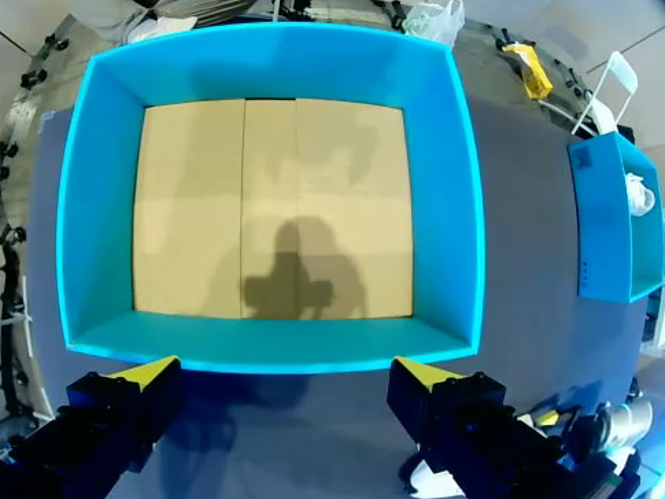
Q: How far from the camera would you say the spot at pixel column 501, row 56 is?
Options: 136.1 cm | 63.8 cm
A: 136.1 cm
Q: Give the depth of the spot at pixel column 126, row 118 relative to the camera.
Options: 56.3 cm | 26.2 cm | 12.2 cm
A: 26.2 cm
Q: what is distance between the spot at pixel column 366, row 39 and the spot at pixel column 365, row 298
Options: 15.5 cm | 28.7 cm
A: 28.7 cm
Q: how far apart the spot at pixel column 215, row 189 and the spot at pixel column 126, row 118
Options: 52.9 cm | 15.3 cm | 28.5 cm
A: 15.3 cm
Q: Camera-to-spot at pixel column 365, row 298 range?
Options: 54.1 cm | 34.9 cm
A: 34.9 cm
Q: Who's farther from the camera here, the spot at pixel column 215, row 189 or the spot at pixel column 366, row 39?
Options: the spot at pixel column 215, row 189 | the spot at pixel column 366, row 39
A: the spot at pixel column 215, row 189
